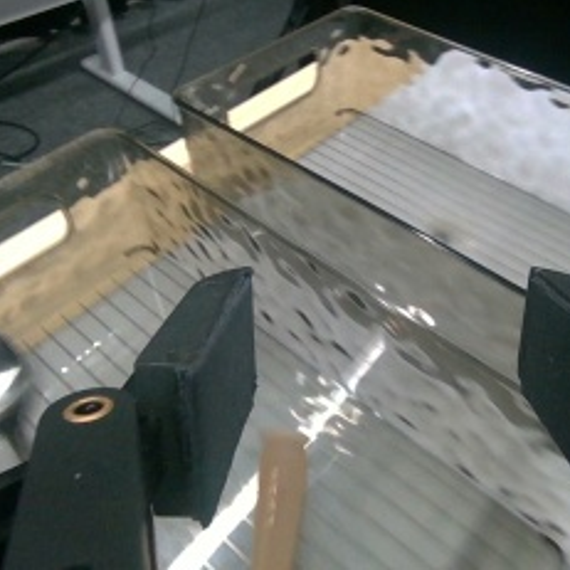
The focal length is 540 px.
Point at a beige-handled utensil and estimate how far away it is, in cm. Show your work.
Pixel: (285, 462)
Endpoints: (259, 499), (301, 503)
Span in pixels = sqrt((301 - 259)^2 + (503 - 499)^2) = 42 px
Physical span: about 1.7 cm
Distance = focal length * physical span / span in pixels = 540 * 1.7 / 42 = 21.9 cm
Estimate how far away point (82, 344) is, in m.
0.253
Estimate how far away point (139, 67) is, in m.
1.711
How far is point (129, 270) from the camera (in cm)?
28.3
